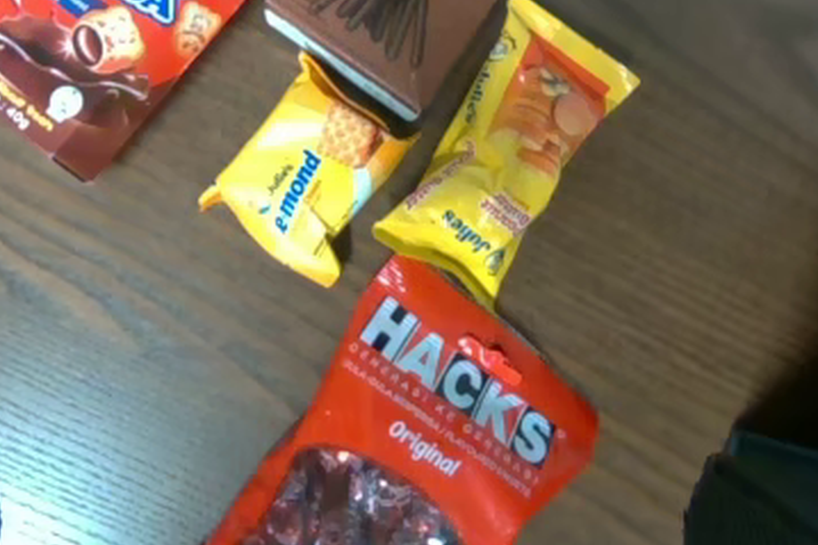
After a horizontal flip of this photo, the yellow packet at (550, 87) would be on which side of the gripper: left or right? left
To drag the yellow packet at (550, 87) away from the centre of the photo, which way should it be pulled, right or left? right
